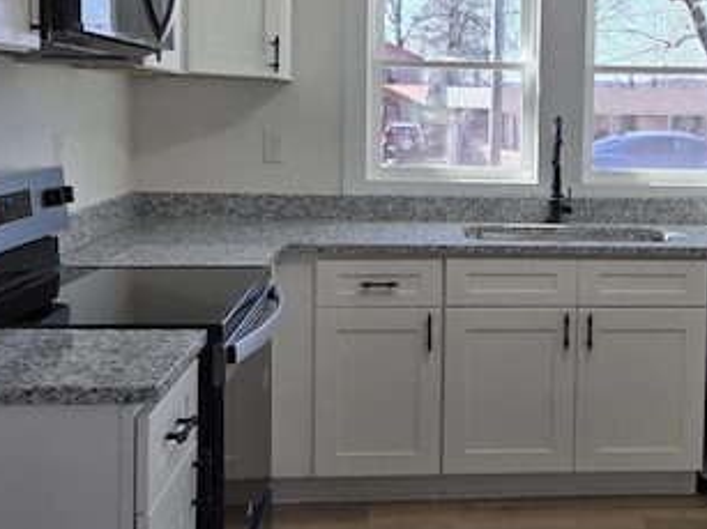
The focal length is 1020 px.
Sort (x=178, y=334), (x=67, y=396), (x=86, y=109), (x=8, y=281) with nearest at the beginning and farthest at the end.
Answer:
1. (x=67, y=396)
2. (x=178, y=334)
3. (x=8, y=281)
4. (x=86, y=109)

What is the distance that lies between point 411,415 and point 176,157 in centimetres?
129

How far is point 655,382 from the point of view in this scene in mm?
3282

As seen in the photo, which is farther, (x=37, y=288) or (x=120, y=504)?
(x=37, y=288)

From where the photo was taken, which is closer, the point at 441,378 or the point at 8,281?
the point at 8,281

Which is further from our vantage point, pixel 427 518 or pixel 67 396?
pixel 427 518

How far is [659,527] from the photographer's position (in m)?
3.14

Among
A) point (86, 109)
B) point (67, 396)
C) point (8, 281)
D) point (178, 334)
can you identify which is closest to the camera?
point (67, 396)

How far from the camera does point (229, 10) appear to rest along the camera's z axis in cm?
334

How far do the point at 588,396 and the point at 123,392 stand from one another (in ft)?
6.65

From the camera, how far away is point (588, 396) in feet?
10.8

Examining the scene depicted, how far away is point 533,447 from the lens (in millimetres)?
3332

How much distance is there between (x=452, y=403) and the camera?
332cm

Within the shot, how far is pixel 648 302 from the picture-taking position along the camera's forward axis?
3.24m

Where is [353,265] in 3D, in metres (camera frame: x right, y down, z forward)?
(0.00, 0.00, 3.26)

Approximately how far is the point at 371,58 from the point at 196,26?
737 mm

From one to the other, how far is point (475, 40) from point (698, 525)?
6.19 feet

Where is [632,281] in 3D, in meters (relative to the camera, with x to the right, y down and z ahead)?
(0.91, 0.06, 3.23)

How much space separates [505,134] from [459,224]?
40cm

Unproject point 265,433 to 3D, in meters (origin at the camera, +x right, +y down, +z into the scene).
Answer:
(-0.21, 0.42, 2.62)

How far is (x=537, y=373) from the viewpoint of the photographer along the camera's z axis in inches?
130

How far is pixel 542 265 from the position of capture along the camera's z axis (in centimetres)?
324

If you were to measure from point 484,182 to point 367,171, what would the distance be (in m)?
0.44
